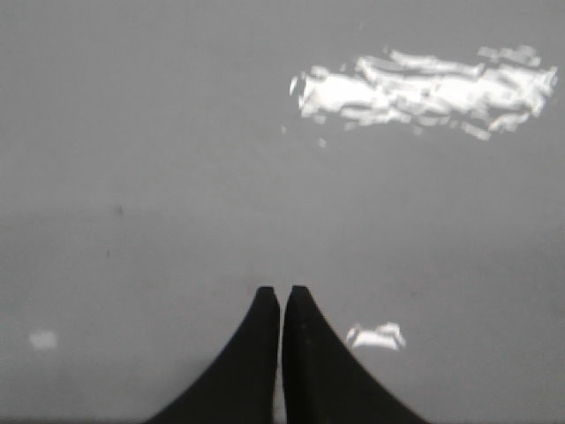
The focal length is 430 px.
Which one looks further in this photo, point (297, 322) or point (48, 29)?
point (48, 29)

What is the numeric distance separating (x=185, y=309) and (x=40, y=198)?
0.07 meters

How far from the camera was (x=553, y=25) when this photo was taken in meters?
0.18

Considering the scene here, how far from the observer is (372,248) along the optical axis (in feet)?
0.54

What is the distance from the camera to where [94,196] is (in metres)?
0.17

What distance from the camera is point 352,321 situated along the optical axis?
0.16m

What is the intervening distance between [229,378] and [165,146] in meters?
0.12

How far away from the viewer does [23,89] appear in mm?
177

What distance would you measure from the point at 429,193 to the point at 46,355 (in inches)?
6.05

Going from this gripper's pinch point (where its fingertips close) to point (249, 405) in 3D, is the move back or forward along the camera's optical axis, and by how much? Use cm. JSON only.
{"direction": "back", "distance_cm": 5.2}

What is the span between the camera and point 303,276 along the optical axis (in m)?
0.16

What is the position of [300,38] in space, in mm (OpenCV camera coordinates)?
(7, -65, 181)

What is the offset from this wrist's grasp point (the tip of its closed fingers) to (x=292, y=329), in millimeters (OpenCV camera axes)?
(2, -5, -25)

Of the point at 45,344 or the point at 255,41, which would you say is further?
the point at 255,41

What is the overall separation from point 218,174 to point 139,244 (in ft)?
0.13

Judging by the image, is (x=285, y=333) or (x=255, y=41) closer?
(x=285, y=333)

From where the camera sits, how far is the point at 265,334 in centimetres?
8.7

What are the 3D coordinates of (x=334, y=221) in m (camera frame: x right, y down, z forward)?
(0.020, 0.010, 0.167)

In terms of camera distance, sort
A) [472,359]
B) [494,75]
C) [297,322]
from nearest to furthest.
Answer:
[297,322] < [472,359] < [494,75]

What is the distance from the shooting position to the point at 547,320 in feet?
0.52

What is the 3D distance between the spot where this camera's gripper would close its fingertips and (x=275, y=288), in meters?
0.04

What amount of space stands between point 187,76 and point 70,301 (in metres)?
0.10

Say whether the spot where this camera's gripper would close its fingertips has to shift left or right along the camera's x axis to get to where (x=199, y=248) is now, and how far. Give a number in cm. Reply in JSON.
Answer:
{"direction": "left", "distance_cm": 3.1}

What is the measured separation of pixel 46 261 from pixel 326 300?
105 millimetres

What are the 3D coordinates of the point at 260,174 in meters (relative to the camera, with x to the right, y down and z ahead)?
(-0.009, -0.008, 0.171)

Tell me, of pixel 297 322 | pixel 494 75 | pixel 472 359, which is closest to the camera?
pixel 297 322

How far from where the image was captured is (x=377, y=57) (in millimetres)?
179
